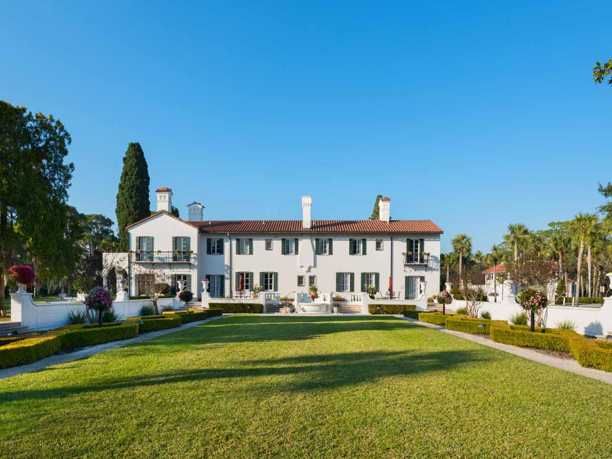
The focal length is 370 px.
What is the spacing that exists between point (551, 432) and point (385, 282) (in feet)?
87.7

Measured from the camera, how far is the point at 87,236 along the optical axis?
1879 inches

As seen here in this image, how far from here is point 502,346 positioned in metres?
12.6

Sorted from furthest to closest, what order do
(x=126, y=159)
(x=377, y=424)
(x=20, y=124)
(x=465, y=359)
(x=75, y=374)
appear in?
(x=126, y=159)
(x=20, y=124)
(x=465, y=359)
(x=75, y=374)
(x=377, y=424)

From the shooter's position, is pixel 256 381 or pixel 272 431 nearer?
pixel 272 431

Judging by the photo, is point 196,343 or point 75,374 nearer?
point 75,374

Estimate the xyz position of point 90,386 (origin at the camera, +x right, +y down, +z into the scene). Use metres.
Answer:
(-3.90, 2.84, 6.77)

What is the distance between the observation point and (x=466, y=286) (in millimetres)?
22328

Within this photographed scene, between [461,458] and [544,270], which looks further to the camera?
[544,270]

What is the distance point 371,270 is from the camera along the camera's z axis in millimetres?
31641

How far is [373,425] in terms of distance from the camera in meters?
5.03

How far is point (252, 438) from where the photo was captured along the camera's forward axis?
4582 mm

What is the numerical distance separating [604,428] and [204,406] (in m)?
5.64

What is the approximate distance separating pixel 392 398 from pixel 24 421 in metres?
5.36

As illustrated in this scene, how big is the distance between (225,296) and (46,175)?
1546cm

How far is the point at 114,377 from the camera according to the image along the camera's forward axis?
24.3 ft

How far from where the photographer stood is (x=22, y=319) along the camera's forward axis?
14.8m

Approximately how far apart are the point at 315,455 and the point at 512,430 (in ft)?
9.08

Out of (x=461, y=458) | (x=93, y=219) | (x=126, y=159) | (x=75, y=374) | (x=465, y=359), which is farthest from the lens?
(x=93, y=219)

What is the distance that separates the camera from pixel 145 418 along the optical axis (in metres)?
5.17

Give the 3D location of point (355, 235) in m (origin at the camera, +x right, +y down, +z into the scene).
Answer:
(4.20, 0.54, 31.94)

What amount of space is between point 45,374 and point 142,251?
25.2 meters

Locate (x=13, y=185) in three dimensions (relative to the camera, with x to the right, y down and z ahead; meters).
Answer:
(-15.62, -2.33, 19.97)
